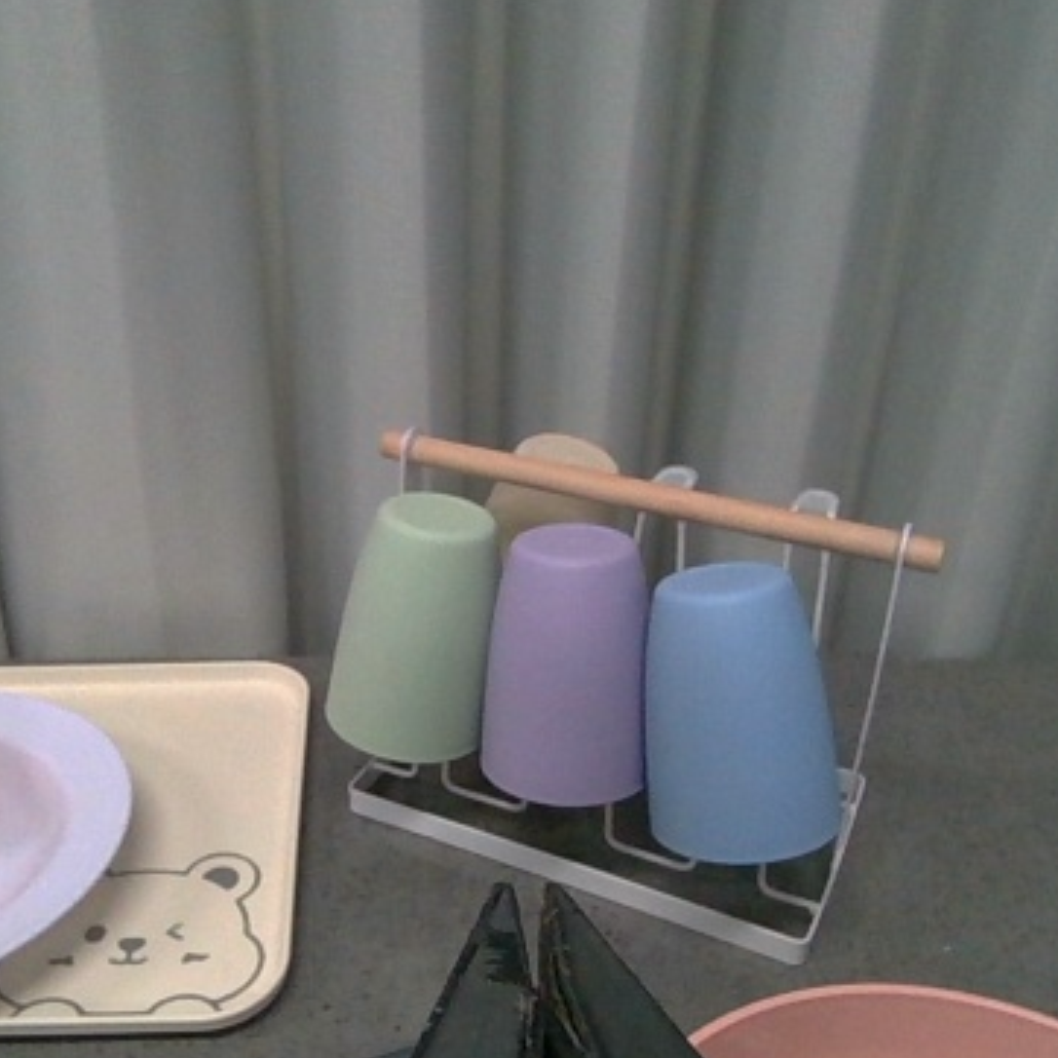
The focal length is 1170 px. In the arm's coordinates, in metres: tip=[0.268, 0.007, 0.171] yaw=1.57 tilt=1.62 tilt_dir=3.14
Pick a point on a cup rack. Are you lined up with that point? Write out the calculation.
Cup rack: at (659, 492)
Going straight down, the gripper lands: below the image
Error right in the image ≈ 0.102 m
Error up in the image ≈ 0.415 m
Image right, in the arm's axes = (cos(yaw), sin(yaw)) = (cos(1.57), sin(1.57)) = (0.001, 1.000)
Image up, in the arm's axes = (-sin(yaw), cos(yaw)) = (-1.000, 0.001)
Move = error right × image right + error up × image up = 0.102 × (0.001, 1.000) + 0.415 × (-1.000, 0.001) = (-0.415, 0.102) m
New position = tip + move = (0.268, 0.007) + (-0.415, 0.102) = (-0.147, 0.109) m
Length of the move = √((-0.415)² + 0.102²) = 0.427 m
Lined up (within 0.02 m)? 0.427 ≥ 0.02, so no
